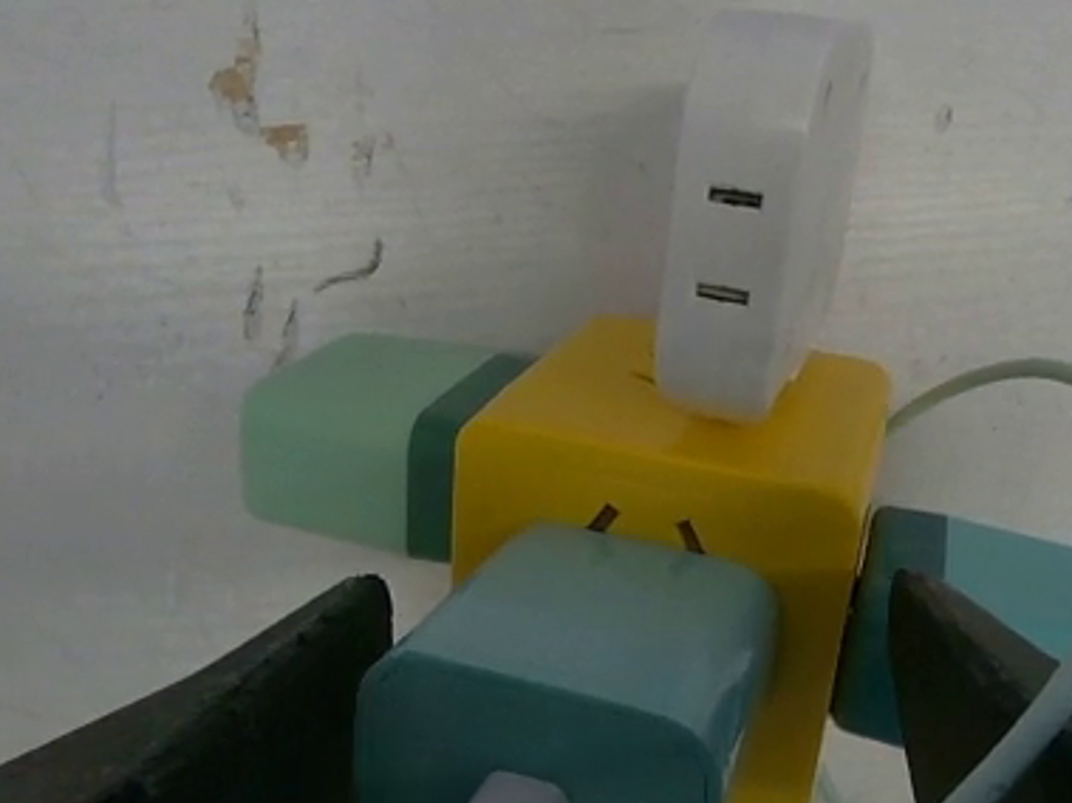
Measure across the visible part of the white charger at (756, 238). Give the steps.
Physical span ≈ 5.3 cm
Edges: (732, 420), (786, 16)
Apparent span = √((786 - 732)² + (420 - 16)²) = 408 px
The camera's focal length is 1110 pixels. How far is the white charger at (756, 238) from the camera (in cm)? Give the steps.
Distance = focal length · physical span / apparent span = 1110 · 5.3 / 408 = 14.4 cm
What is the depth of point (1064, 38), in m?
0.238
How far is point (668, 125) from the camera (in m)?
0.225
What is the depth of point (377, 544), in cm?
18.1
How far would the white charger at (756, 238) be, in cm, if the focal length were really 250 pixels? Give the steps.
Distance = focal length · physical span / apparent span = 250 · 5.3 / 408 = 3.2 cm
